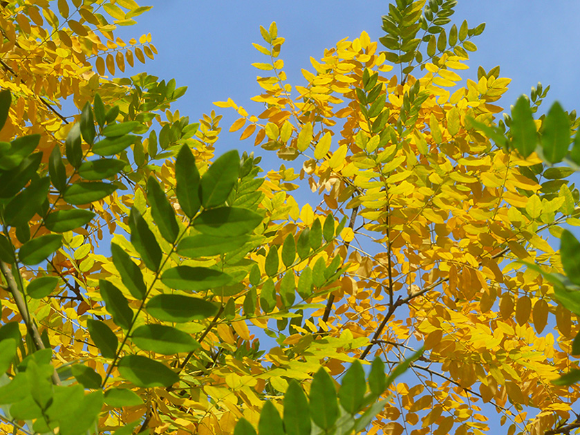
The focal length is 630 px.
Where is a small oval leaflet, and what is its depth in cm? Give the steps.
Pixel: (180, 308)
Edges: (146, 306), (217, 310)
Apparent size = sqrt((217 - 146)^2 + (310 - 306)^2) = 71 px
Real size ≈ 4.3 cm
Distance from the camera = focal length * real size / apparent size = 630 * 4.3 / 71 = 38.2 cm
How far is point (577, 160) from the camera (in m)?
0.336
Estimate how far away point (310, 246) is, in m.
0.541
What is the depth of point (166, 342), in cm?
38.3
